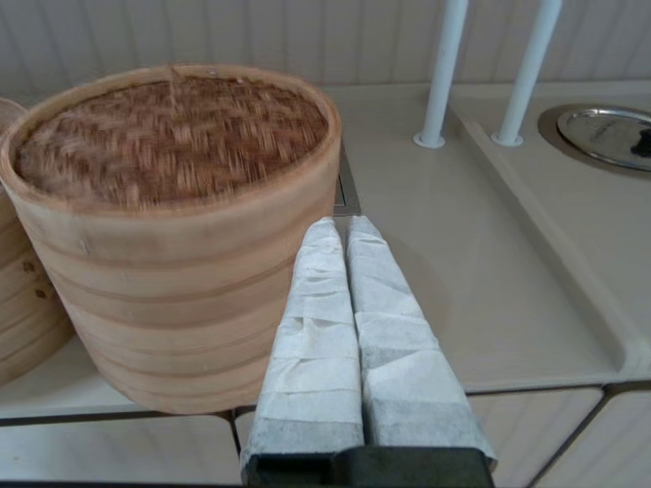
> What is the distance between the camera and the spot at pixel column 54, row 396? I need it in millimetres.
Close to 423 millimetres.
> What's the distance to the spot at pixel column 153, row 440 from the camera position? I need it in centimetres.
The depth is 46.1 centimetres.
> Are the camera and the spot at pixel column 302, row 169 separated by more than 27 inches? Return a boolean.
False
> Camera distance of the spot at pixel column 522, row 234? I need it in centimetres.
Around 62.1 centimetres.
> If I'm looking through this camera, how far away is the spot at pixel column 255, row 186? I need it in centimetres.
Its depth is about 28.4 centimetres.
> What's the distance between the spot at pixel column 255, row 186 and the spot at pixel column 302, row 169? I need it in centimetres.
Just about 3.7 centimetres.
